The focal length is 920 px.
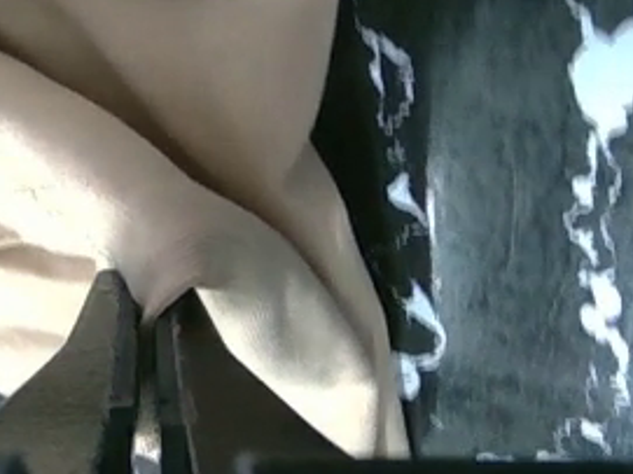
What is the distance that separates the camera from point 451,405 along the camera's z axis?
234mm

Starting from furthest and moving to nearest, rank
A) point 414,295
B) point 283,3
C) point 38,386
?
point 414,295 > point 283,3 > point 38,386

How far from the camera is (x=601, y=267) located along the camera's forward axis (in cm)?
18.0

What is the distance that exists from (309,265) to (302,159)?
2.1cm

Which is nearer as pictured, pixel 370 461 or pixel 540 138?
pixel 370 461

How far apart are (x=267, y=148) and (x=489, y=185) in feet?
0.138

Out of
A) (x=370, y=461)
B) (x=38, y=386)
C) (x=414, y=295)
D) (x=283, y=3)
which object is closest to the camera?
(x=370, y=461)

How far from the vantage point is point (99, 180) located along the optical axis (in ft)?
0.509

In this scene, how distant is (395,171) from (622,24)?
5.5 centimetres

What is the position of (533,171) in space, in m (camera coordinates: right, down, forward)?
(0.037, -0.012, 0.169)

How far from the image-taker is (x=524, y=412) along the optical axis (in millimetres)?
223

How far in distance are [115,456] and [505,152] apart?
10.9cm

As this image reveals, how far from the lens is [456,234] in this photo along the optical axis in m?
0.189

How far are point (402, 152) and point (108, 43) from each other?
0.196 ft

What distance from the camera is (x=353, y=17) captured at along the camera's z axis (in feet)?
0.526

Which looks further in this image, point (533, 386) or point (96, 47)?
point (533, 386)

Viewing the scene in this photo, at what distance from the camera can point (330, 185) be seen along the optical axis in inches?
7.05

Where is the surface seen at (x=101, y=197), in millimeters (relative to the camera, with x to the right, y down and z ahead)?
(-37, -7, 154)

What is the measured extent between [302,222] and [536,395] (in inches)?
2.94

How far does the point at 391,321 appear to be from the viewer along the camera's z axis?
220mm

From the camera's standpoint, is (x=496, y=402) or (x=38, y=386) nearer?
(x=38, y=386)

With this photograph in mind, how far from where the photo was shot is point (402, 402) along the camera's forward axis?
0.243 meters

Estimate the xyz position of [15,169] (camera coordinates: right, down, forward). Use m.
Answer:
(-0.056, -0.012, 0.165)
